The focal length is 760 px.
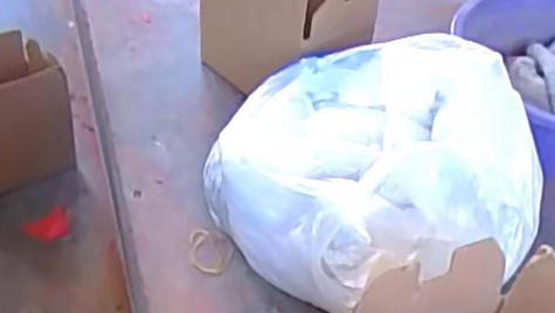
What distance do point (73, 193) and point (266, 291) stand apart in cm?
45.0

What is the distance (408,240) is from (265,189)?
0.439ft

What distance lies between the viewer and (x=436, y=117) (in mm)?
749

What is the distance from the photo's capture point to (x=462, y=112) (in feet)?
2.41

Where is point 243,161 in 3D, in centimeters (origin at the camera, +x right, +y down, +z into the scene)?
(-3.1, 0.5, 68.9)

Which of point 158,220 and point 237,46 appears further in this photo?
point 237,46

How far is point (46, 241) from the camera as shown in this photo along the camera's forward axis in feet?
3.38

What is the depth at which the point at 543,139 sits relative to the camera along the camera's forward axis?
32.85 inches

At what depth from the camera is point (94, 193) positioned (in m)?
1.09

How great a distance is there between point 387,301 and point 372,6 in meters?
0.43

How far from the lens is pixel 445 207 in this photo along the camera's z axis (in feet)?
2.38

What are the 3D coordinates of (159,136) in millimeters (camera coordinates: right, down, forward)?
(-142, -24, 907)

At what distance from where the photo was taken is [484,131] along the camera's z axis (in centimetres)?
72.8

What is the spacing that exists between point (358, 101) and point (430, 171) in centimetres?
12.2

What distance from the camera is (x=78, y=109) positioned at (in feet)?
4.21

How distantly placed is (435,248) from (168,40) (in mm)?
541

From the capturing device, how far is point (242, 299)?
2.458 ft

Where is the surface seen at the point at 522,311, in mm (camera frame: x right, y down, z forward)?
(180, 114, 566)

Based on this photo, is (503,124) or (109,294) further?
(109,294)

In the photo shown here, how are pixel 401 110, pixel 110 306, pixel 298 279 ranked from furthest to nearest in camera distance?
1. pixel 110 306
2. pixel 401 110
3. pixel 298 279

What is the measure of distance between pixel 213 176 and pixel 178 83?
232mm

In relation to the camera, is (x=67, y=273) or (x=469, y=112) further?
(x=67, y=273)

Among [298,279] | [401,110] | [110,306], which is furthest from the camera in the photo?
[110,306]
